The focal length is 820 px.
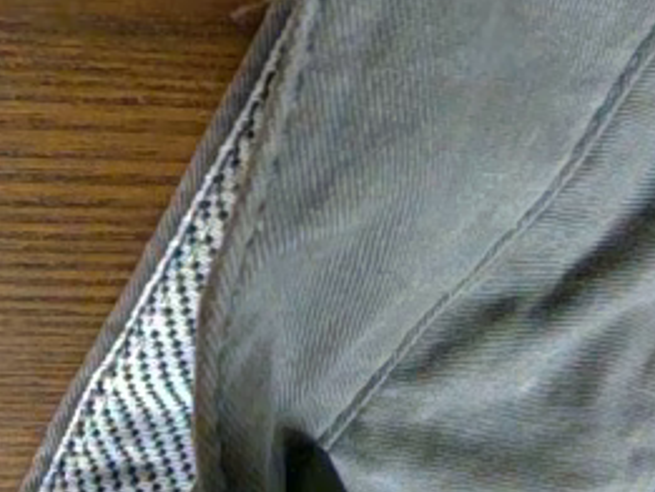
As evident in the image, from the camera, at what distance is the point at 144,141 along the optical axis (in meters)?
0.08

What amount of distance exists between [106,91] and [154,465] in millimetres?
44

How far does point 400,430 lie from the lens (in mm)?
100

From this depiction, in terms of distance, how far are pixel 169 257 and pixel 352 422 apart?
30 millimetres

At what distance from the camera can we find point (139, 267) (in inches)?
3.46

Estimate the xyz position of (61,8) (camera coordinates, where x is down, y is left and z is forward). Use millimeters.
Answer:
(-23, 25, 75)

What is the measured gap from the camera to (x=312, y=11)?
7.8 centimetres

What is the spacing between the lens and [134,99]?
0.08 metres

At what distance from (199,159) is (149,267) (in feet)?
0.04

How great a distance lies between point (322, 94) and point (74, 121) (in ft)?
0.08

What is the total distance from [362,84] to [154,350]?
0.04 meters

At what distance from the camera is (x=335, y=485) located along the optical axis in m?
0.08

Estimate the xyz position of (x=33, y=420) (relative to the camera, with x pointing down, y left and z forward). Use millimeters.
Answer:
(21, 35, 96)

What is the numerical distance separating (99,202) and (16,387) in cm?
2.5

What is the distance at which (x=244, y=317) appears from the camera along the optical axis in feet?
0.28

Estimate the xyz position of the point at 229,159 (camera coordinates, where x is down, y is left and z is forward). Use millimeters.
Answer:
(-9, 10, 83)

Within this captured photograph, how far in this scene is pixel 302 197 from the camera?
0.274 ft

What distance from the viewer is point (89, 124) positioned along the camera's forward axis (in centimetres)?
8.1
